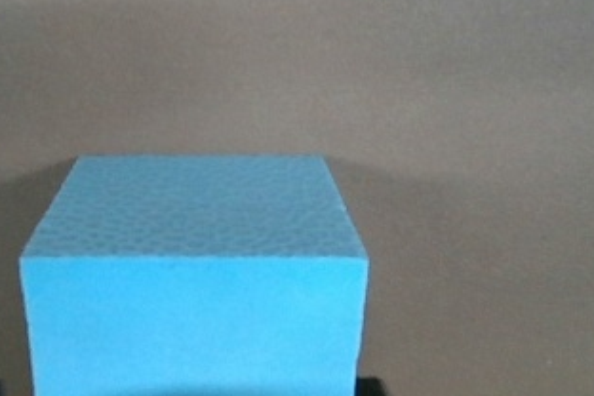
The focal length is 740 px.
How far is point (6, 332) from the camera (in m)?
0.187
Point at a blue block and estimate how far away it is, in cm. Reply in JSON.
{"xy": [195, 286], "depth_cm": 12.0}
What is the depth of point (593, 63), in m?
0.175
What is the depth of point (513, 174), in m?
0.182
